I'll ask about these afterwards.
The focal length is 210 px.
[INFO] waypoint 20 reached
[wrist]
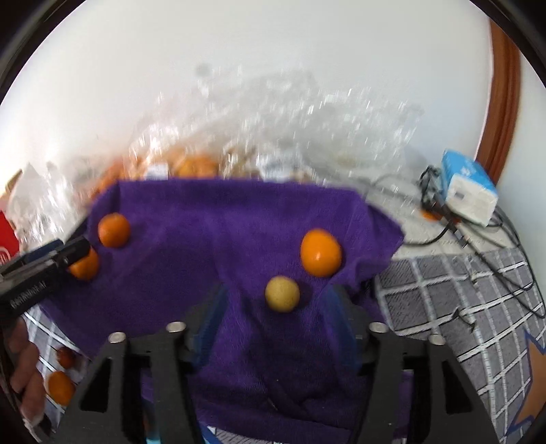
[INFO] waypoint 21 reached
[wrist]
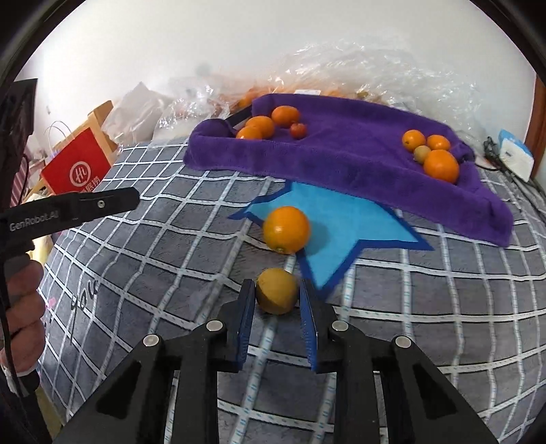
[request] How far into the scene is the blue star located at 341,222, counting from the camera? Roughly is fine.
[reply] 17 cm, roughly.
